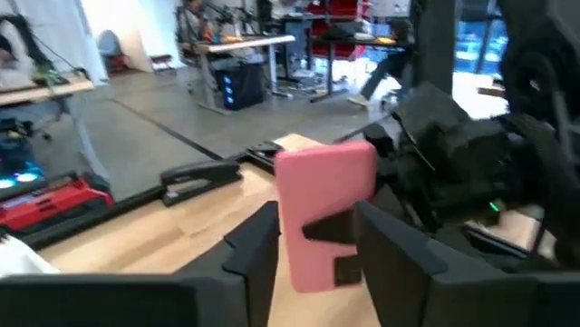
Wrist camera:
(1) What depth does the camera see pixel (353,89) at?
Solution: 4.04 m
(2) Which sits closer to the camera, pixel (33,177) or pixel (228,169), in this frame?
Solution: pixel (228,169)
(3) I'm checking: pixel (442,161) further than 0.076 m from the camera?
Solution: yes
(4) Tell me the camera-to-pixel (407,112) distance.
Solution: 0.20 m
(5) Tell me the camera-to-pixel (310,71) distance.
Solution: 4.25 m
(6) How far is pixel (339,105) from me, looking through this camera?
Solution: 3.68 m
